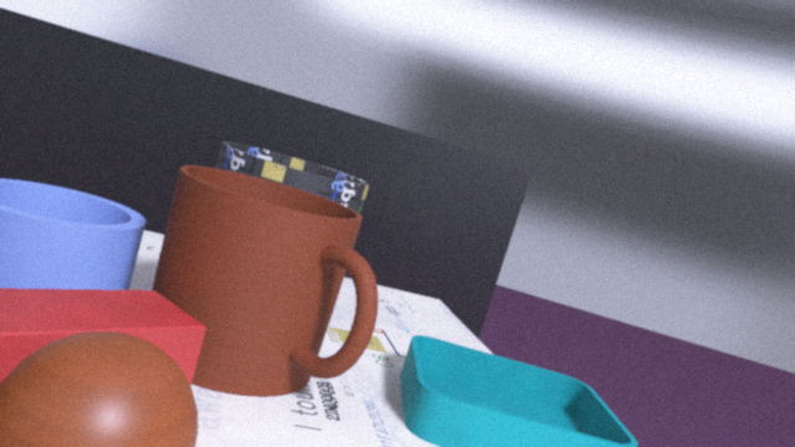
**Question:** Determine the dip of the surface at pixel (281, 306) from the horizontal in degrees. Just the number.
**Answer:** 89

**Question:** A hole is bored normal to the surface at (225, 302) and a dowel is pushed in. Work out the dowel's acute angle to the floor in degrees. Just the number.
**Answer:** 2

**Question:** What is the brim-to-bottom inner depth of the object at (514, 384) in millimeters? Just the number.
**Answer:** 21

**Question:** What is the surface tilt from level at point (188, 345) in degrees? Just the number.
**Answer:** 90

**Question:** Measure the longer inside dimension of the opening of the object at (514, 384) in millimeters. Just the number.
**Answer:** 109

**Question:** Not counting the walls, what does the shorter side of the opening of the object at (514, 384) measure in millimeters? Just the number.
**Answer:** 91

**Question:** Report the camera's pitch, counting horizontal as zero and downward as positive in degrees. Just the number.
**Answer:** 7

